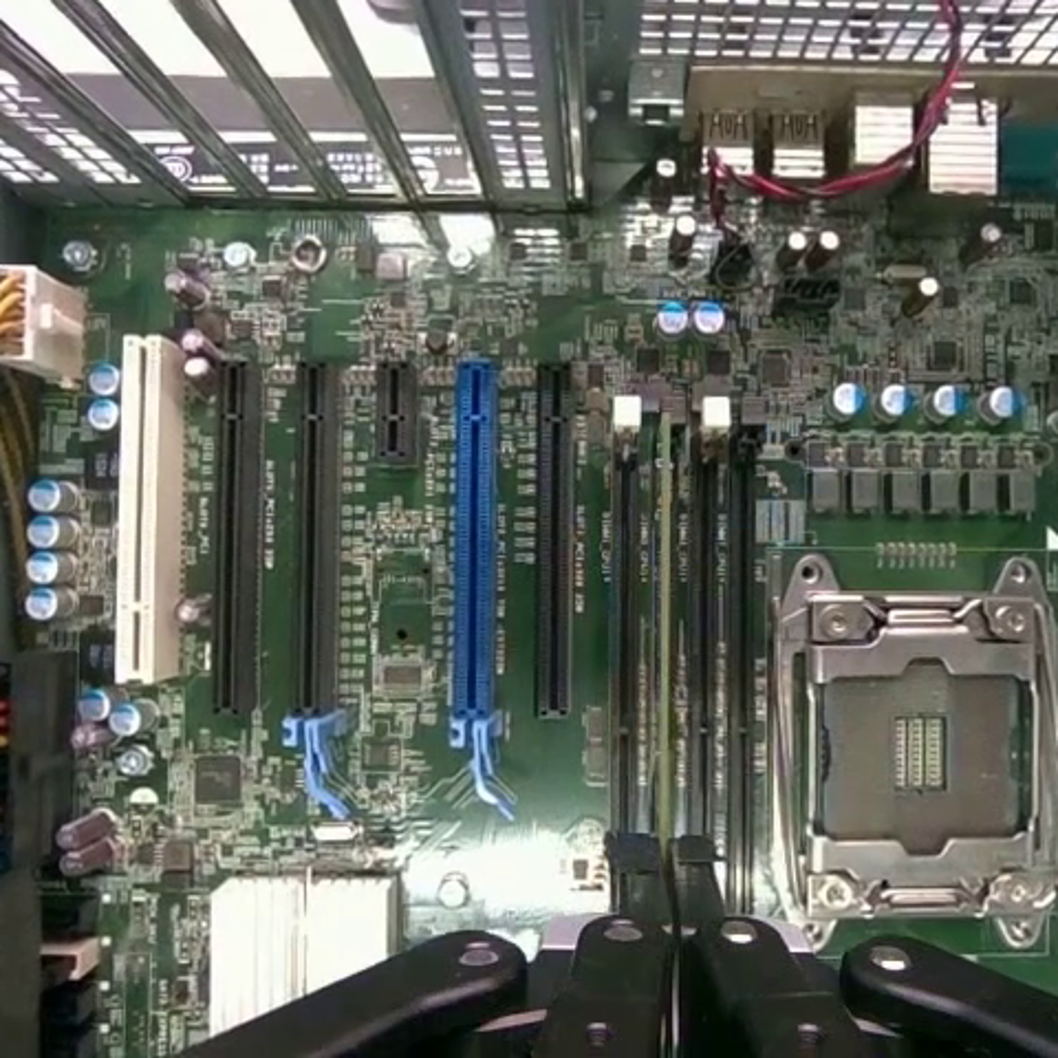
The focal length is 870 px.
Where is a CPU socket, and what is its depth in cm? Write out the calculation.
Pixel: (922, 770)
Edge pixels: (926, 912), (929, 593)
Apparent span = sqrt((929 - 926)^2 + (912 - 593)^2) = 319 px
Physical span: about 8.4 cm
Depth = focal length * physical span / apparent span = 870 * 8.4 / 319 = 22.9 cm
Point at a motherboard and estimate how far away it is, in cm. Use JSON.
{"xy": [801, 538], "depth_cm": 23.2}
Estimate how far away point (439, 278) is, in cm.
23.2
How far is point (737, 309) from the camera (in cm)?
23.3
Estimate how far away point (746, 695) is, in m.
0.229
